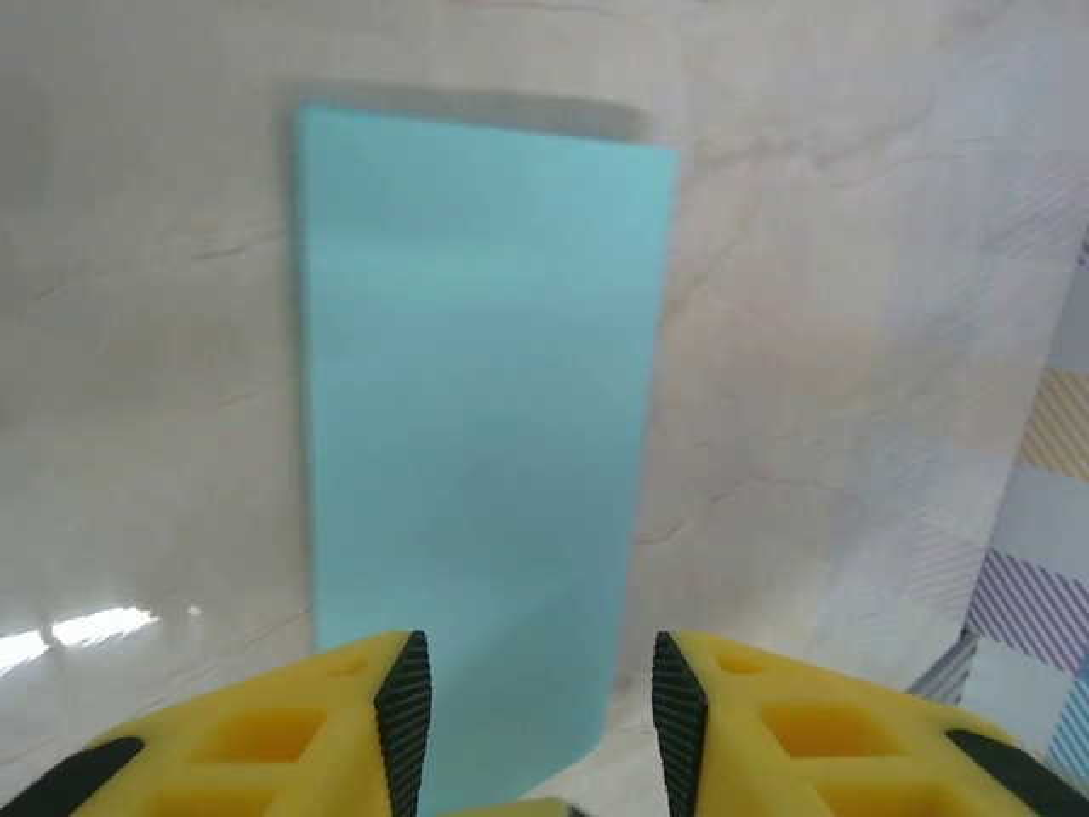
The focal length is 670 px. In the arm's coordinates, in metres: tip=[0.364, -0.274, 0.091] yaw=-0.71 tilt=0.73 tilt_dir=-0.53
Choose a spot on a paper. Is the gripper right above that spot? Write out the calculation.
Paper: pixel (482, 264)
Spot straight below the gripper: (317, 493)
Offset right in the image ≈ 0.044 m
Offset up in the image ≈ 0.046 m
Image right, in the arm's axes = (cos(yaw), sin(yaw)) = (cos(-0.71), sin(-0.71)) = (0.758, -0.652)
Image up, in the arm's axes = (-sin(yaw), cos(yaw)) = (0.652, 0.758)
Move = offset right * image right + offset up * image up = 0.044 * (0.758, -0.652) + 0.046 * (0.652, 0.758) = (0.063, 0.006) m
New position = tip + move = (0.364, -0.274) + (0.063, 0.006) = (0.427, -0.268) m
Length of the move = sqrt(0.063^2 + 0.006^2) = 0.063 m
Lined up (within 0.02 m)? 0.063 >= 0.02, so no
